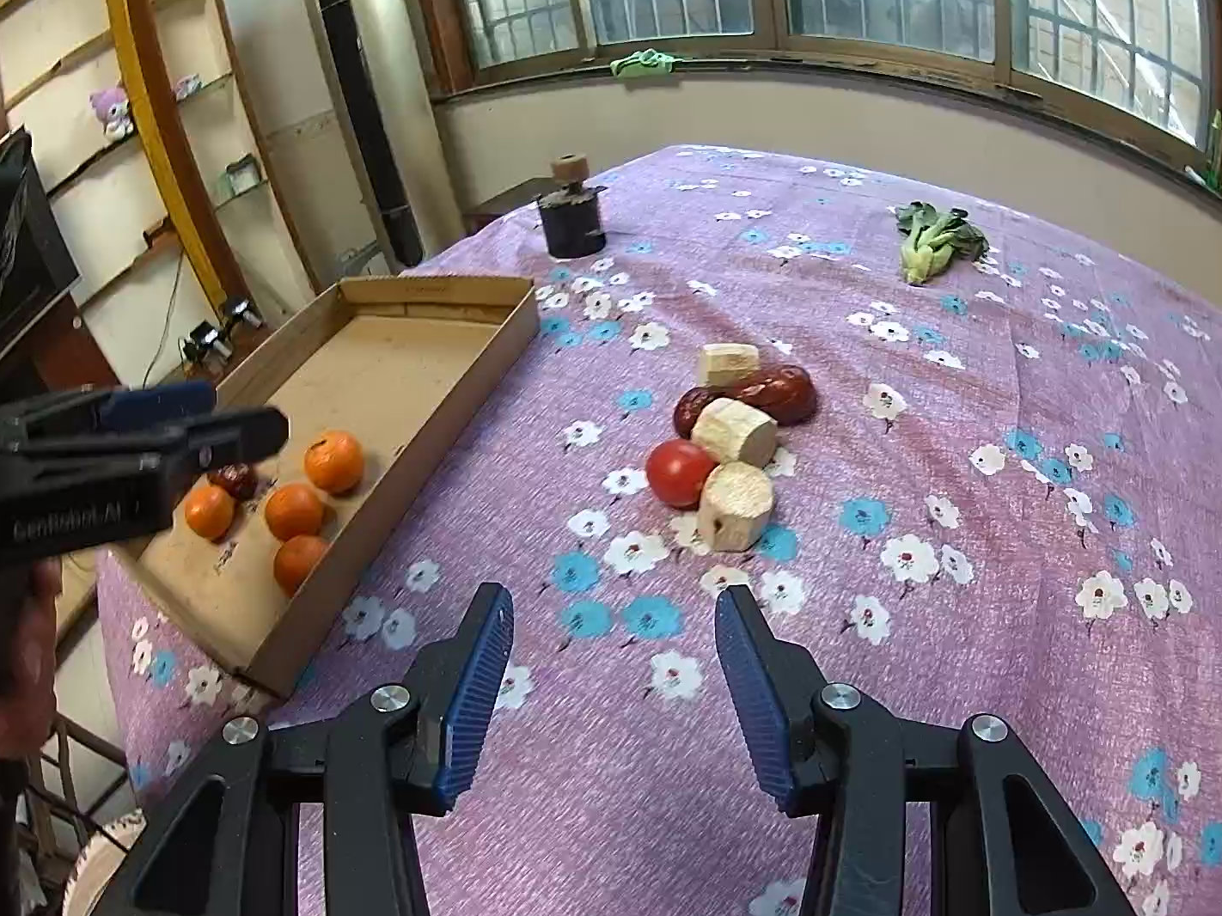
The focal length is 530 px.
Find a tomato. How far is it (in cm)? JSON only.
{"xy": [680, 467], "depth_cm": 22.9}
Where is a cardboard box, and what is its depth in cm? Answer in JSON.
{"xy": [393, 363], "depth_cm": 36.3}
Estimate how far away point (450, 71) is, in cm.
161.9
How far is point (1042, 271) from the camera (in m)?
0.360
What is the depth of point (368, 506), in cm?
22.8
